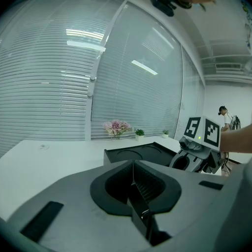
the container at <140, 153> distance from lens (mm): 255
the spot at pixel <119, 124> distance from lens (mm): 461
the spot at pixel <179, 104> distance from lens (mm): 874
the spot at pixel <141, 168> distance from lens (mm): 86
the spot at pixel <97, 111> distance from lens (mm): 439
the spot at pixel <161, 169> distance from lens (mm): 72
